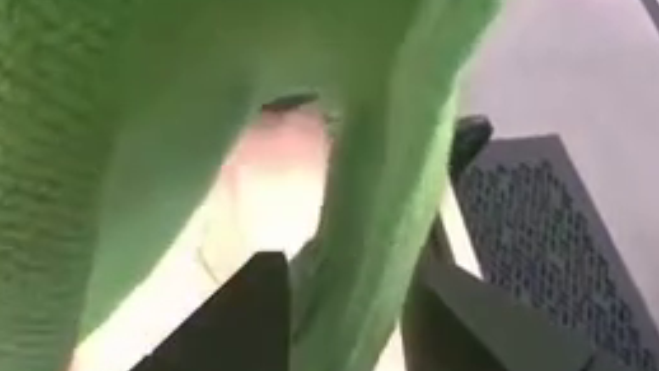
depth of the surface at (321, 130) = 53.3cm
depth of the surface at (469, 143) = 53.4cm
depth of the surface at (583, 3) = 215.4cm
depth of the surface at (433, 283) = 9.7cm
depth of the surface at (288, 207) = 49.5cm
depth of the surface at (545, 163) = 96.2cm
